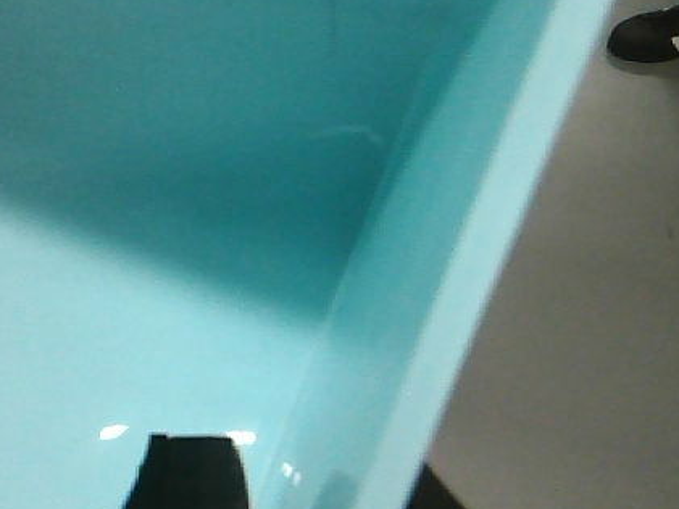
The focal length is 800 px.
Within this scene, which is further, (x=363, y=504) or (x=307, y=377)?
(x=307, y=377)

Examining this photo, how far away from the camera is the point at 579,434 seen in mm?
1140

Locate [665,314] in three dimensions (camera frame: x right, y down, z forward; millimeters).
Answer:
(469, 89, 1203)

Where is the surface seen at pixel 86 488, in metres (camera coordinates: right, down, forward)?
(-0.066, 0.061, 0.201)

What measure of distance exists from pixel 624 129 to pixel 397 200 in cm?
114.2

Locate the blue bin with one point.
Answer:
[45, 235]

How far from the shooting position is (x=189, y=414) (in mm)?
201

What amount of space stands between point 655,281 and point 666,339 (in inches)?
3.36

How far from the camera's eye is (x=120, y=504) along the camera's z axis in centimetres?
20.1

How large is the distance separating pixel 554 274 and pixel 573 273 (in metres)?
0.028

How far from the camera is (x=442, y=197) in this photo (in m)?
0.117

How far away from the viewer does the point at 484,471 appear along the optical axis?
1.108 meters

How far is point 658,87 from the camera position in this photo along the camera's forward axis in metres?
1.279

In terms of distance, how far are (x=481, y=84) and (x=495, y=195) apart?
45 millimetres

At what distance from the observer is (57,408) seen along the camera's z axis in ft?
0.649

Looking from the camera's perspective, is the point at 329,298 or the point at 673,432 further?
the point at 673,432

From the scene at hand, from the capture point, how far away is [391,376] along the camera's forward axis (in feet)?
0.321

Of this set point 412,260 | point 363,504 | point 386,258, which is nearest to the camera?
point 363,504
